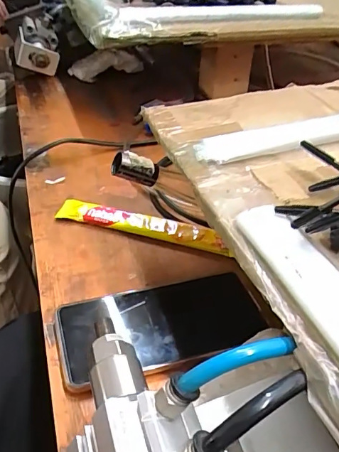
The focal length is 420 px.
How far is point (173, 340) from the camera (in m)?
0.334
